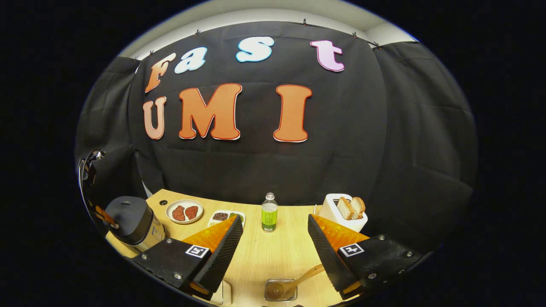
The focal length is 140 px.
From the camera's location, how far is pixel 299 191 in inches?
28.19

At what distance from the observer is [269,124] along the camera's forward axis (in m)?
0.621

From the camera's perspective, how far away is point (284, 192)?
2.355 feet

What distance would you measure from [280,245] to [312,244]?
123mm

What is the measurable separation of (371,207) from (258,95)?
3.217 ft

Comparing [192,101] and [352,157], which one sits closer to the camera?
[192,101]

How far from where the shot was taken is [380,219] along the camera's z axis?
546mm

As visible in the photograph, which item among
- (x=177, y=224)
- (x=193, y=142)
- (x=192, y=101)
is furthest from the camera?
(x=193, y=142)

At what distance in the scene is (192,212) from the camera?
1.744 ft

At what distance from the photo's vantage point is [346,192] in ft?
2.338

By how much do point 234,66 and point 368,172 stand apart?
101.2cm

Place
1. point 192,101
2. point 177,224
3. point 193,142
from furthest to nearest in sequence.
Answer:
point 193,142, point 192,101, point 177,224

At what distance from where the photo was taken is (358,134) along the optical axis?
62.6 cm

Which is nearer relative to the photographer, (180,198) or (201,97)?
(201,97)

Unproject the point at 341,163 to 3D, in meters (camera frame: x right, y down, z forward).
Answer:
(0.362, 0.043, 0.671)

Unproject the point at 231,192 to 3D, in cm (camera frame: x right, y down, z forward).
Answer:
(-23.9, 22.9, 72.3)

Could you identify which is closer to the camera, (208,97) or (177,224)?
(177,224)

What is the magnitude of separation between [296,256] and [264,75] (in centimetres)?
88.1

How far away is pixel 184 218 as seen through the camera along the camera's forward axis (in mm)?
472

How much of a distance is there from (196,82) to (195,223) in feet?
2.642

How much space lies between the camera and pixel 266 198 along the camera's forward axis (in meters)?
0.464

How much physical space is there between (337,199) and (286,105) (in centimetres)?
52.0

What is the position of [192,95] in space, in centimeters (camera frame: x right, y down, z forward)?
(-42.5, -36.5, 54.9)
